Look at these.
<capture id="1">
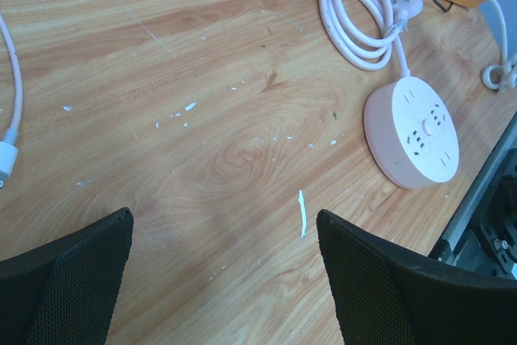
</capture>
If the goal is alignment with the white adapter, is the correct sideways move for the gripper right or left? right
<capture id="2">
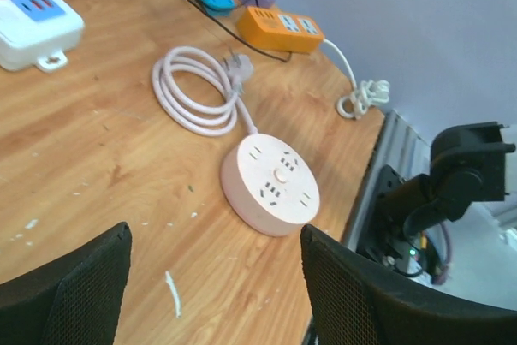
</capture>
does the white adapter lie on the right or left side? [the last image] left
